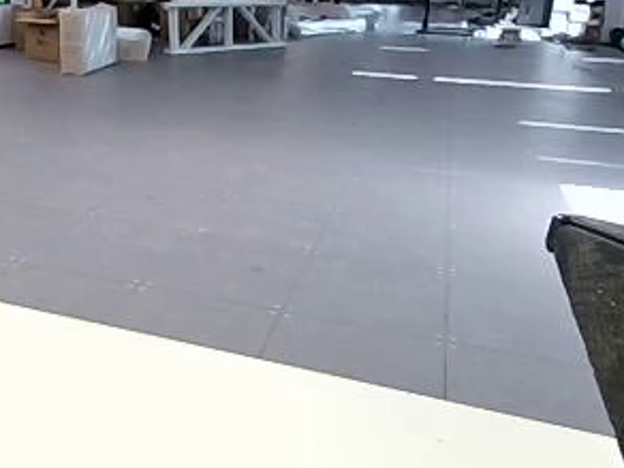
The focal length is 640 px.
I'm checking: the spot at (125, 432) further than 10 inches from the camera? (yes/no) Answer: Yes
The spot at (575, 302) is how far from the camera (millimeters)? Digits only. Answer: 96
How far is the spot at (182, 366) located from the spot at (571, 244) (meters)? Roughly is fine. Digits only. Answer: 0.44
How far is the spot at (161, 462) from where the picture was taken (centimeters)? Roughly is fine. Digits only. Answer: 42
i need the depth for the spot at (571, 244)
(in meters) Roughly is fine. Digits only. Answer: 0.10
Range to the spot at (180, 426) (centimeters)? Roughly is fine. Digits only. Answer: 45
